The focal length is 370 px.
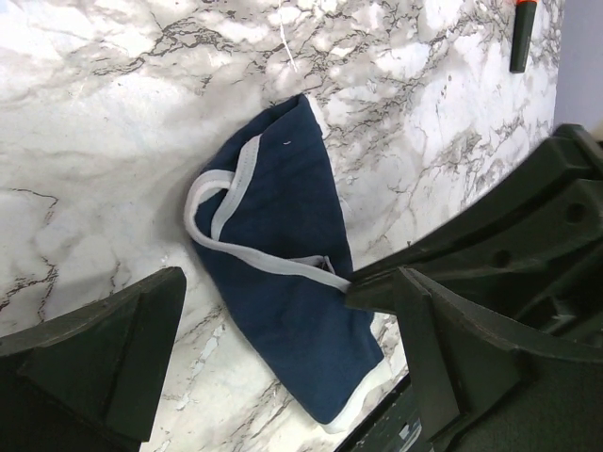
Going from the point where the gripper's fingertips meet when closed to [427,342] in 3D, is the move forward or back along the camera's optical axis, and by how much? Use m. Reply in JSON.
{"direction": "back", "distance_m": 0.038}

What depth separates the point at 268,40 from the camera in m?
0.195

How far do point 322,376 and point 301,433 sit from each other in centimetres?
5.6

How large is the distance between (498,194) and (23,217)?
19.4cm

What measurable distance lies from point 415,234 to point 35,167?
11.27 inches

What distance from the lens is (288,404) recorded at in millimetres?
253

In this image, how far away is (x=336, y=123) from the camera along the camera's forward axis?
242 millimetres

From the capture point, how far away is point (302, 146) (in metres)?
0.197

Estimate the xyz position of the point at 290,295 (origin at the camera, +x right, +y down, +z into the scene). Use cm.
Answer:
(-0.8, 3.7, 21.4)

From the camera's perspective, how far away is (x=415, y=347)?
122 millimetres

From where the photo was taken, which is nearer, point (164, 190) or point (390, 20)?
point (164, 190)

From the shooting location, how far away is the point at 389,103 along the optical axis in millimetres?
278

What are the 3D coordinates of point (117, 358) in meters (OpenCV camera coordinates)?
(-0.049, 0.034, 0.096)

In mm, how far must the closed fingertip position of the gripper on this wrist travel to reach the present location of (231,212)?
53

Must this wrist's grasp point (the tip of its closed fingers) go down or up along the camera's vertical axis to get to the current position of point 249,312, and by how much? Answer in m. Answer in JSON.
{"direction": "down", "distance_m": 0.026}

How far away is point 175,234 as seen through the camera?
176mm

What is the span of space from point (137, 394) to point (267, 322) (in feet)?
0.353

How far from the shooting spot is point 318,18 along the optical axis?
0.217m

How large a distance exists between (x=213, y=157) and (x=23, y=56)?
0.265 feet

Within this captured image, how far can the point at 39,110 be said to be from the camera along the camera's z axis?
0.132 metres

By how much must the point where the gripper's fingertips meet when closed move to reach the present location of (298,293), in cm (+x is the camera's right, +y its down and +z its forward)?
(0.3, 1.8, 6.8)

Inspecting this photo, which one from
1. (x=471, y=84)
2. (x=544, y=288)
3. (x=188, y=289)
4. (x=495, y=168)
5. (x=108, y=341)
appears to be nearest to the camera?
(x=108, y=341)

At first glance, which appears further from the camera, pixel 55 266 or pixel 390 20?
pixel 390 20

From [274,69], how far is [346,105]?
6.3 centimetres

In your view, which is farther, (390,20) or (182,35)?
(390,20)

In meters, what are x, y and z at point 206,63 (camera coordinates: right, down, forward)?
(-0.046, -0.079, 0.173)

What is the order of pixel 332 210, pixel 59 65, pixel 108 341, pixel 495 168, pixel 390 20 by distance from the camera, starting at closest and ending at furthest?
pixel 108 341 → pixel 59 65 → pixel 332 210 → pixel 390 20 → pixel 495 168
